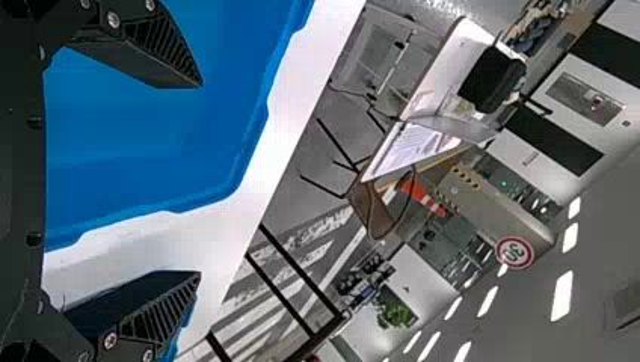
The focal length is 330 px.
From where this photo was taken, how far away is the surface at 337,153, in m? Depth: 2.680 meters.
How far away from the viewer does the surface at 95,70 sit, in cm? Its depth is about 26.1 centimeters.
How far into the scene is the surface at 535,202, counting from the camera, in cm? Around 824.1 centimeters.
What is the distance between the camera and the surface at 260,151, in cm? 50.2 centimeters.
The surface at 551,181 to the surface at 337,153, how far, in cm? About 760.4 centimeters, straight-line.
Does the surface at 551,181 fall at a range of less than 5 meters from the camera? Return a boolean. False
